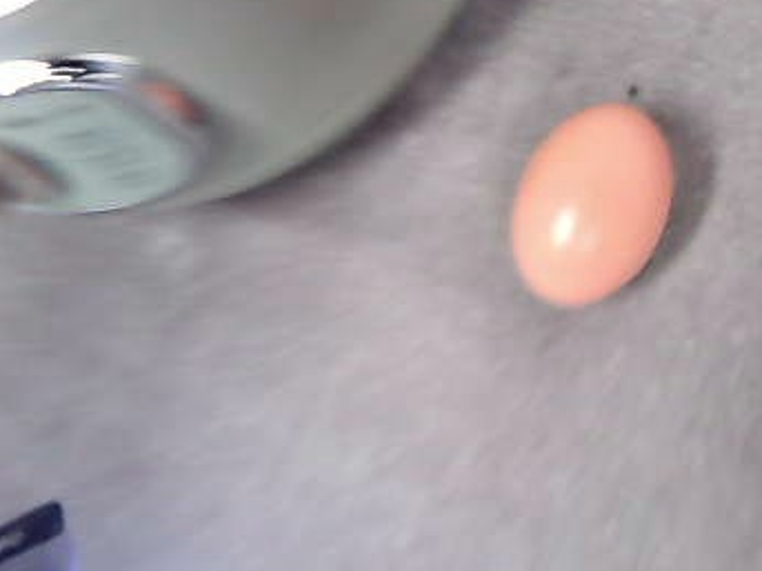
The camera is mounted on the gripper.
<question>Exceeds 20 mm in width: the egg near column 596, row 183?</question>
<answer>Yes</answer>
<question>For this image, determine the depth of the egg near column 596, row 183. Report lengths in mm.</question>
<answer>278 mm</answer>
